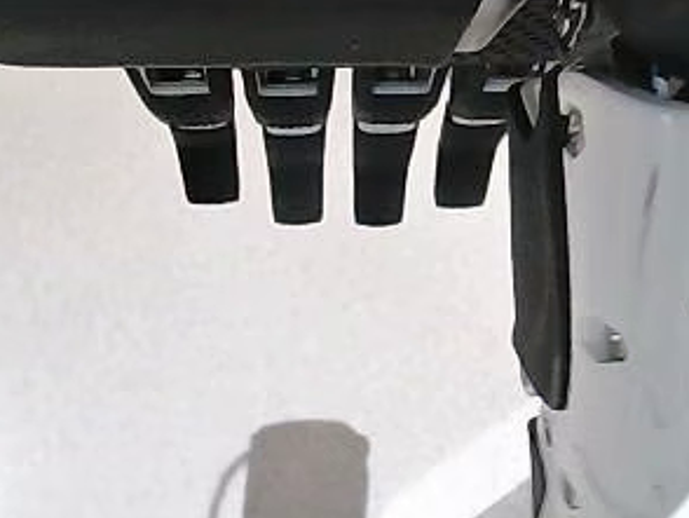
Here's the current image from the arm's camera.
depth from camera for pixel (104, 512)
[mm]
551mm.

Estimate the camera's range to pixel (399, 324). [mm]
633mm.

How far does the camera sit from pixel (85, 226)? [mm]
658mm.

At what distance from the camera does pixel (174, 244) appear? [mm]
654mm.

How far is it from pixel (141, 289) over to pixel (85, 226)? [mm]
81mm.

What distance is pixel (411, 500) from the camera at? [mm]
569mm.

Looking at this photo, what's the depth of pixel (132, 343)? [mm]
612mm.

